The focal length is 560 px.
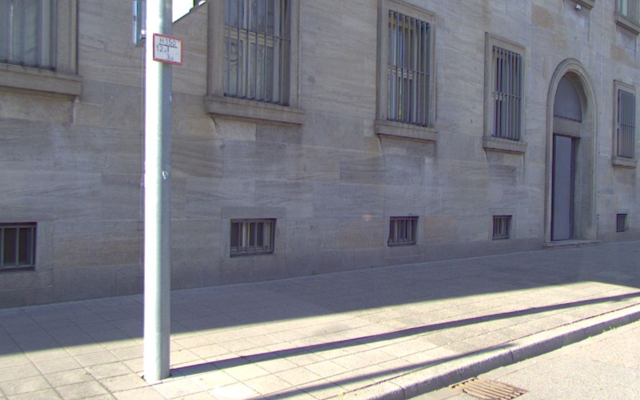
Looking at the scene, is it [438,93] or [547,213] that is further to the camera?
[547,213]

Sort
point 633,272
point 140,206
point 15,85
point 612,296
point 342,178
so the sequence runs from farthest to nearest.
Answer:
point 633,272 → point 342,178 → point 612,296 → point 140,206 → point 15,85

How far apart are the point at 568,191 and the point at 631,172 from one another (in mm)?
3600

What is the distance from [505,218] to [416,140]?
3732 mm

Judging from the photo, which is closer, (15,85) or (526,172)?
(15,85)

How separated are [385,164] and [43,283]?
5.87 m

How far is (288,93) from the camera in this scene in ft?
28.0

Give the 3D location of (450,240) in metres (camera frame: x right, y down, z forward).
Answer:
(2.63, 0.79, 11.20)

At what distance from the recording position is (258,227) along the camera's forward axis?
27.5 ft

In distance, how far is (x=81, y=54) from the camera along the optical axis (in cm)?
657

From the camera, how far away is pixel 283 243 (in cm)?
850

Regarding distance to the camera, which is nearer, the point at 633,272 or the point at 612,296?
the point at 612,296

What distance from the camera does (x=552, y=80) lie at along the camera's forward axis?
13.8 m

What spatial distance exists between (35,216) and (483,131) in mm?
8929

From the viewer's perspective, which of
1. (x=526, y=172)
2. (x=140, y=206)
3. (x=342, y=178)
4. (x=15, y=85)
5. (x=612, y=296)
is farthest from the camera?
(x=526, y=172)

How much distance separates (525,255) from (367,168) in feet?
14.9

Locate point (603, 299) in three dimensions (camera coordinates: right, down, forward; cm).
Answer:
(394, 133, 772)

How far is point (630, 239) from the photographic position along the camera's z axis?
654 inches

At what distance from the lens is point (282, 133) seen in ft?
27.8

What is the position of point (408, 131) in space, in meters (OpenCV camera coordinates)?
(1.63, -1.21, 10.20)

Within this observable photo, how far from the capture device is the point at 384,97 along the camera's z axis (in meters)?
9.83

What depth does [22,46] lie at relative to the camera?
6308 mm

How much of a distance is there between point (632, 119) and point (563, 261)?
8.09m
